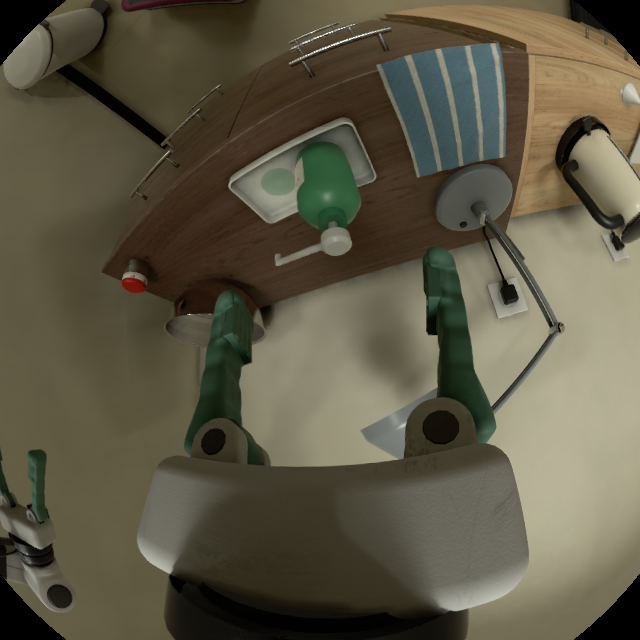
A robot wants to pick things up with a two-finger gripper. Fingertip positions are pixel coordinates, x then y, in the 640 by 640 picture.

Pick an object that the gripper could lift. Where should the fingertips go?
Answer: [[120, 271], [152, 279]]

